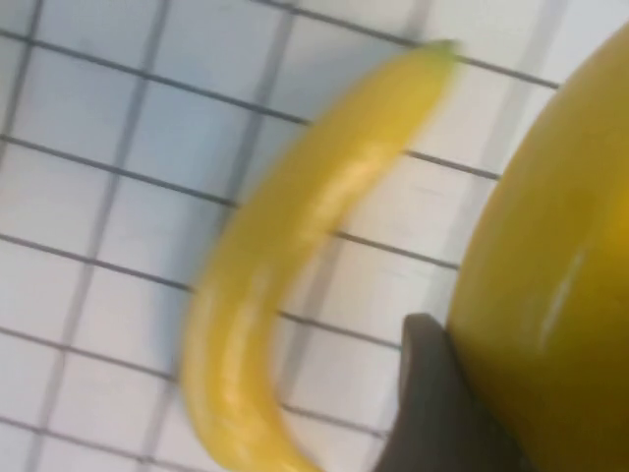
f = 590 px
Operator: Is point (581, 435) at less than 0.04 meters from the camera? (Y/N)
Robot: N.
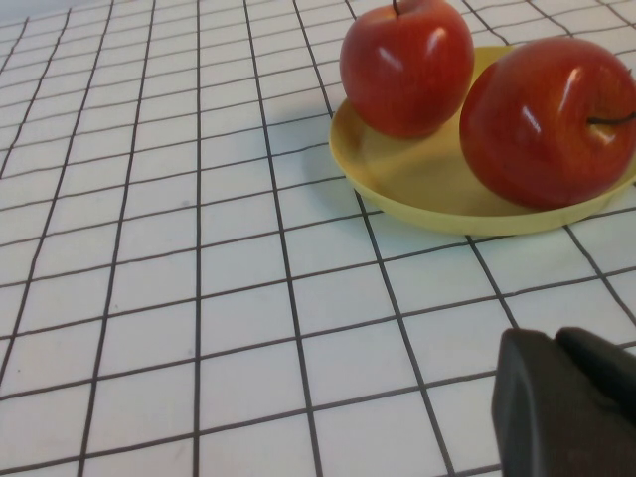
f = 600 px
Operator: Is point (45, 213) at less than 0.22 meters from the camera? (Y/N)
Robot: N.
